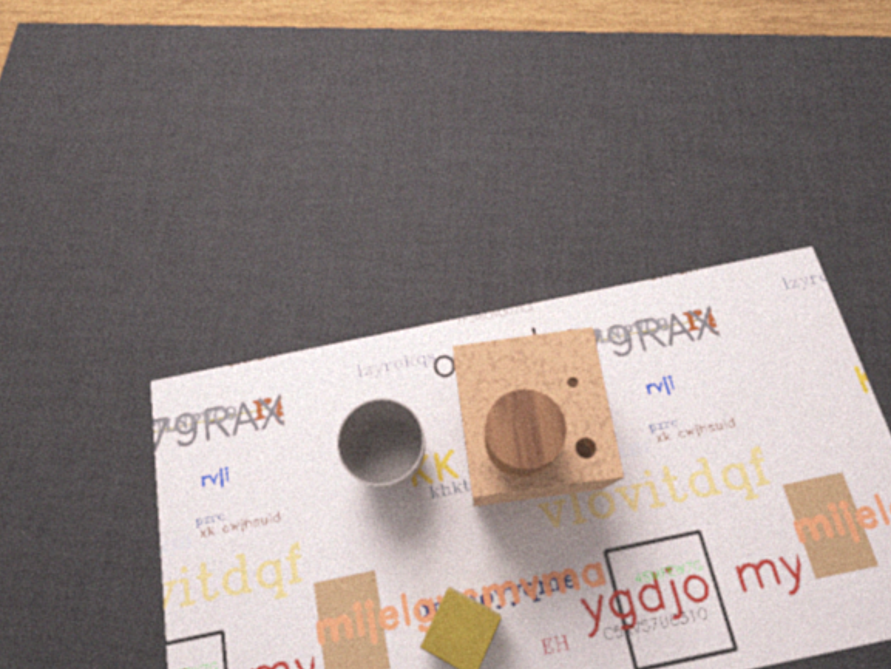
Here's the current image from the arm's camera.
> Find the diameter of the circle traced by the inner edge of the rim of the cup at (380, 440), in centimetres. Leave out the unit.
5.6
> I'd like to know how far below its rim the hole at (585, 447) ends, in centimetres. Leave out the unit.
2.1
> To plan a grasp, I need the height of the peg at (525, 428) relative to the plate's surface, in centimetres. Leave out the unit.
4.0
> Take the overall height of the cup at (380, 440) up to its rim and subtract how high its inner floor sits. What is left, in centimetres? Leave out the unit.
4.3
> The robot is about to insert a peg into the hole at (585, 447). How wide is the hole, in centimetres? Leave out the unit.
1.3
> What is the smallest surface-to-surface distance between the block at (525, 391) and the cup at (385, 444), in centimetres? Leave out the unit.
2.6
